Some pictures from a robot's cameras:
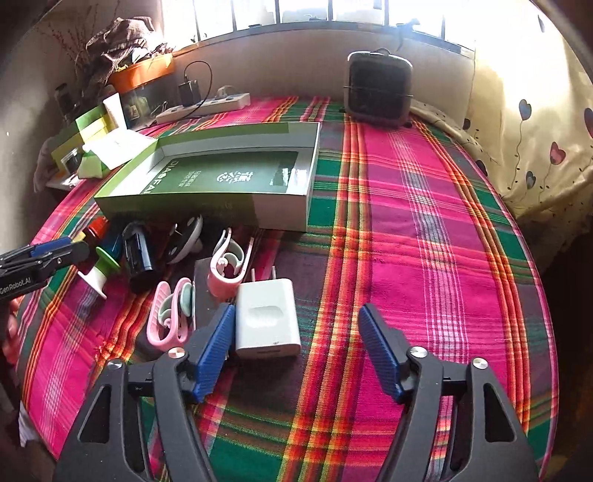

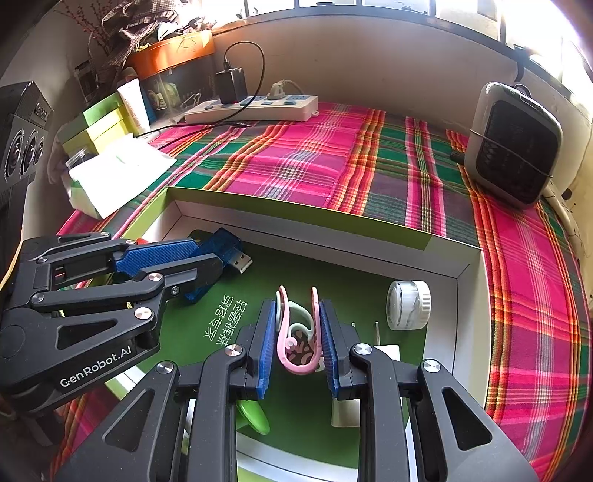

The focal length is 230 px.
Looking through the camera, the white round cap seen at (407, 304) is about 103 millimeters away.
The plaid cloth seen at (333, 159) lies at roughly 233 millimeters from the camera.
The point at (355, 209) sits 184 millimeters from the camera.
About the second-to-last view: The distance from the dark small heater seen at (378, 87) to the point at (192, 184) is 320 millimeters.
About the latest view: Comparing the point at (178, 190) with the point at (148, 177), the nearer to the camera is the point at (178, 190).
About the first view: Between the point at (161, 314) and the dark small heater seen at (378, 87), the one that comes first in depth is the point at (161, 314).
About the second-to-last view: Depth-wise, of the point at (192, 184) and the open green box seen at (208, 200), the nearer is the open green box seen at (208, 200).
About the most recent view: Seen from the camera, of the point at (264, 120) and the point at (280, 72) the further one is the point at (280, 72).
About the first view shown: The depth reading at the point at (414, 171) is 233 millimeters.
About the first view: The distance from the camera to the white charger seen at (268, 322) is 110 millimeters.
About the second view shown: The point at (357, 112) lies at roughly 333 millimeters from the camera.
